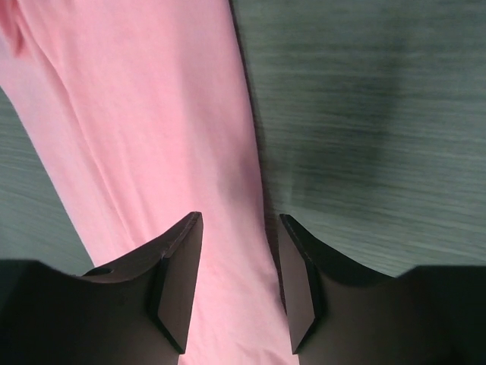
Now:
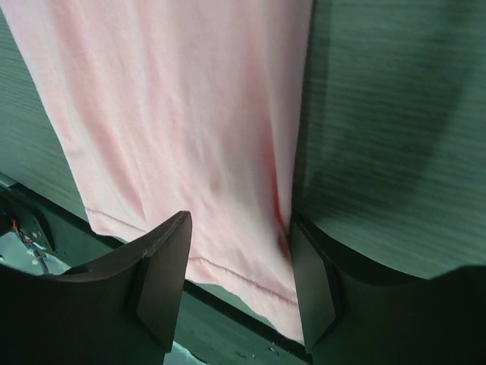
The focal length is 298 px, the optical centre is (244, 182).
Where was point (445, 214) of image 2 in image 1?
out of view
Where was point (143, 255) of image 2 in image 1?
on the gripper
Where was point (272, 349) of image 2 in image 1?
out of view
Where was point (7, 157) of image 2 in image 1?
hidden
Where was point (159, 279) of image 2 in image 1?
on the gripper
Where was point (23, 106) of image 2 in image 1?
hidden
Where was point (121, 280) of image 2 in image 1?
on the gripper
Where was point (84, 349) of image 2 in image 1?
on the gripper
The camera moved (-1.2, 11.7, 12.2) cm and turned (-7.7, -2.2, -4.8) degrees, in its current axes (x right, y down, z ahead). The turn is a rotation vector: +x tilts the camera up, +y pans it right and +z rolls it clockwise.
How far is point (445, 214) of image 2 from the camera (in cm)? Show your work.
Match in image 1: out of view, so can't triangulate
Depth by eye: about 11.1 cm
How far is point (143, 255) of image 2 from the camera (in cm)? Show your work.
Match in image 1: it moves with the camera, so can't triangulate
Depth by eye: about 8.6 cm
